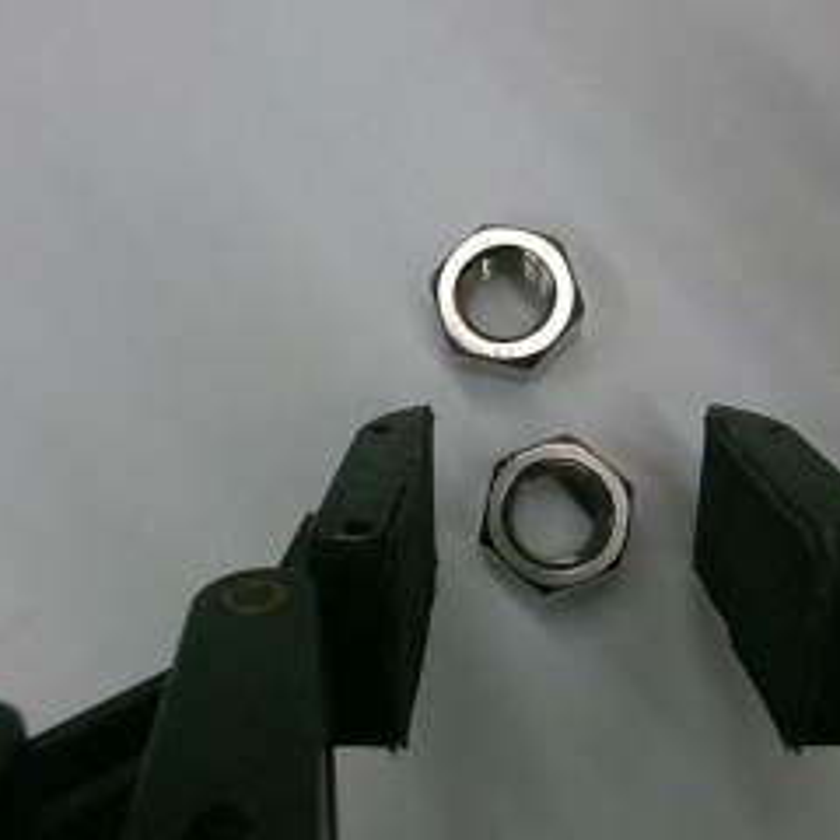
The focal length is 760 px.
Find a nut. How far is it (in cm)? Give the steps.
Location: (558, 460)
Edge pixels: (496, 465), (619, 564)
Size in pixels = √((619 - 496)² + (564 - 465)²) = 158 px
Real size ≈ 2.3 cm
Depth = focal length · real size / size in pixels = 760 · 2.3 / 158 = 11.1 cm
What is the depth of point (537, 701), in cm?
11.5
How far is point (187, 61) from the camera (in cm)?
13.3
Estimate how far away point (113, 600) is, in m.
0.12
